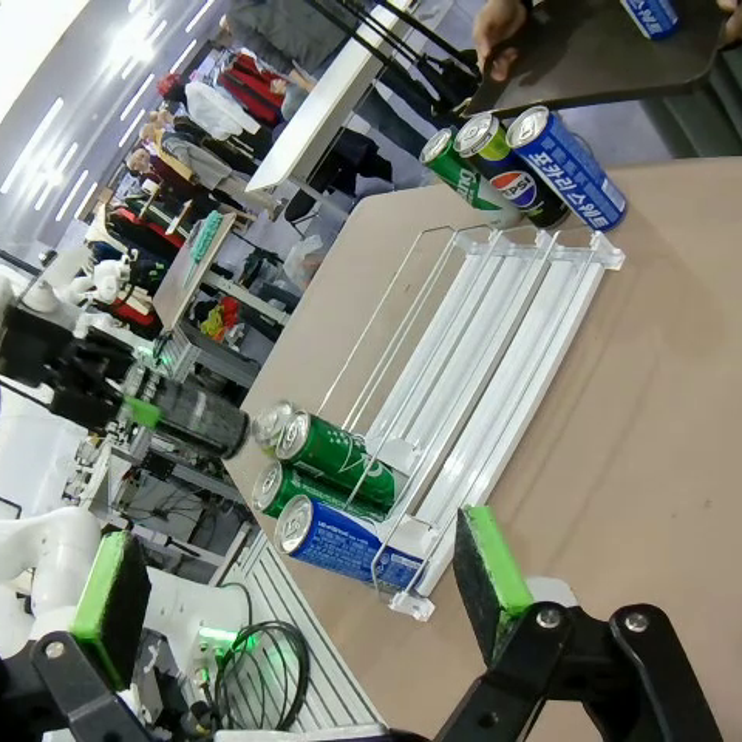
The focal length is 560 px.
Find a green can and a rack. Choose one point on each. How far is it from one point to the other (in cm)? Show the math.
Green can: at (325, 452), depth ≈ 50.9 cm
Rack: at (466, 370), depth ≈ 57.2 cm
Difference in the image plane ≈ 16.5 cm
Depth difference = 57.2 − 50.9 = 6.3 cm
Straight-line distance = √(difference in the image plane² + depth difference²) = √(16.5² + 6.3²) = 17.7 cm
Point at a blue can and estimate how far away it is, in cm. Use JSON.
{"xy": [544, 142], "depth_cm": 43.0}
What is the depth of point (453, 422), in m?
0.55
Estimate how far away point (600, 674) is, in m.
0.09
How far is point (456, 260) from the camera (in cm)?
69.1
